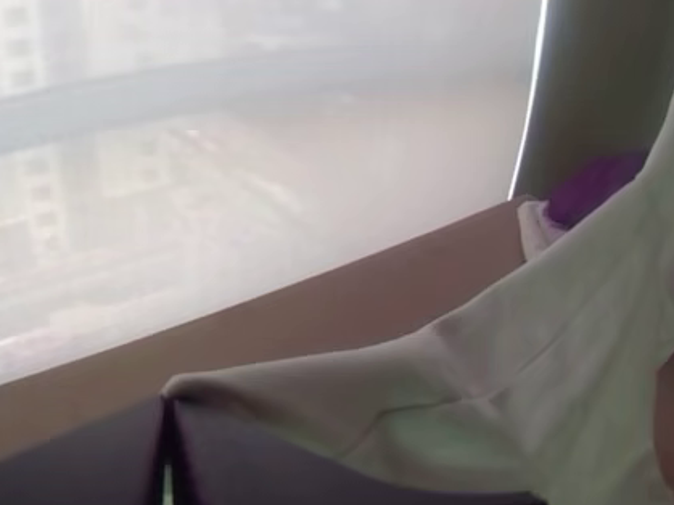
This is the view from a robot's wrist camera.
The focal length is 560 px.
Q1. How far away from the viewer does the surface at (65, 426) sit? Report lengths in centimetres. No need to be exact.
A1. 44

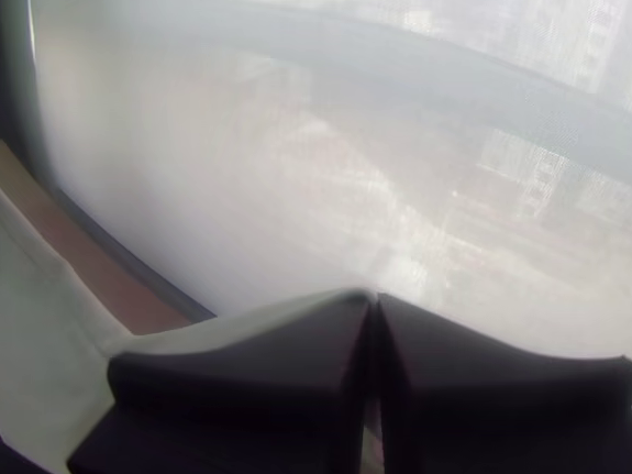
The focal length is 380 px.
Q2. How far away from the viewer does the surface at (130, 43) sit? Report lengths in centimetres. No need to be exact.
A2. 48

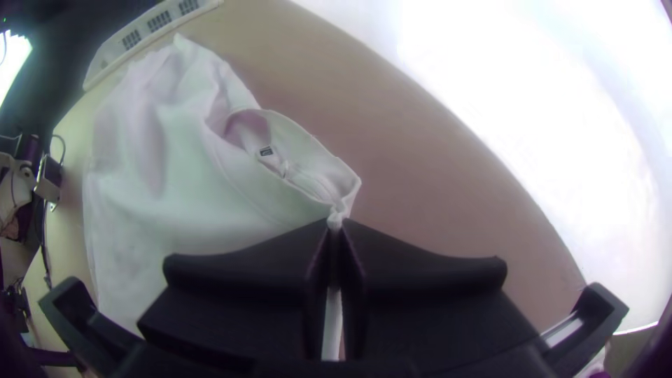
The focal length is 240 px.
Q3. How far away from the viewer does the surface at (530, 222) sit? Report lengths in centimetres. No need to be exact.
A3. 23

